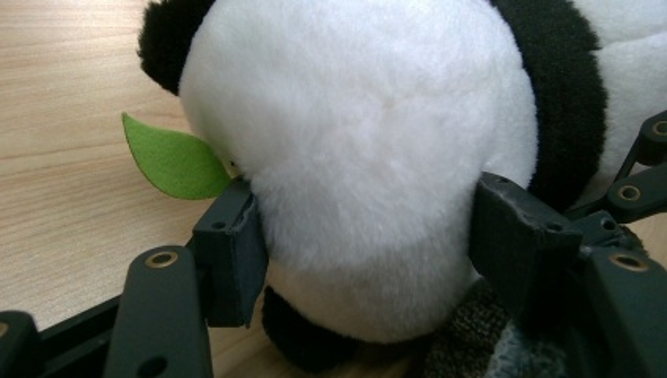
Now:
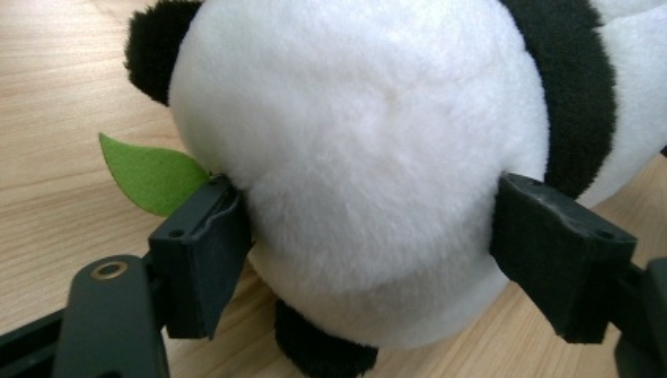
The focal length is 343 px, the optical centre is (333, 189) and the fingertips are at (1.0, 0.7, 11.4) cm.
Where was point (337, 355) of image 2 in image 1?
[317, 344]
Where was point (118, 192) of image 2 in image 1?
[123, 167]
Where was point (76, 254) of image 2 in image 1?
[82, 221]
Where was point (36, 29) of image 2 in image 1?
[51, 1]
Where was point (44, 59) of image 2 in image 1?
[57, 31]
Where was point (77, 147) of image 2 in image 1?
[87, 121]
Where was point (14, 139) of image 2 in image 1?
[28, 109]
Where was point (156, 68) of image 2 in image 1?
[168, 59]
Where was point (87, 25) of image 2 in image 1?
[99, 0]
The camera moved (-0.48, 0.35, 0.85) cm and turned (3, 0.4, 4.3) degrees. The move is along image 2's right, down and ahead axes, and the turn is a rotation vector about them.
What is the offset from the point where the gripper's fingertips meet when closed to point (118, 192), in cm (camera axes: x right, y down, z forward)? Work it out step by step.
Same point in image 1: (123, 167)
Lens distortion: small
Without the rotation = (123, 167) rotated by (-3, -0.4, -4.3) degrees = (119, 201)
Parallax in y = 201 - 192 = 9 px, too small to triangulate
Estimated depth ~ 14.0 cm
Right of the camera = (x - centre x) * depth / focal length = (118 - 333) * 14.0 / 343 = -8.8 cm
Down from the camera = (y - centre y) * depth / focal length = (192 - 189) * 14.0 / 343 = 0.1 cm
Offset = (right, down, depth) - fingertips = (-8.8, 0.1, 14.0) - (1.0, 0.7, 11.4) = (-9.8, -0.6, 2.6) cm
Is that point where the fingertips would close? no
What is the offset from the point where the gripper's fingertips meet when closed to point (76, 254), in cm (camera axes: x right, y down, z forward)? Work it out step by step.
Same point in image 1: (82, 221)
Lens distortion: small
Without the rotation = (82, 221) rotated by (-3, -0.4, -4.3) degrees = (80, 259)
Parallax in y = 259 - 254 = 5 px, too small to triangulate
Estimated depth ~ 12.1 cm
Right of the camera = (x - centre x) * depth / focal length = (76 - 333) * 12.1 / 343 = -9.1 cm
Down from the camera = (y - centre y) * depth / focal length = (254 - 189) * 12.1 / 343 = 2.3 cm
Offset = (right, down, depth) - fingertips = (-9.1, 2.3, 12.1) - (1.0, 0.7, 11.4) = (-10.1, 1.6, 0.7) cm
Is that point where the fingertips would close? no
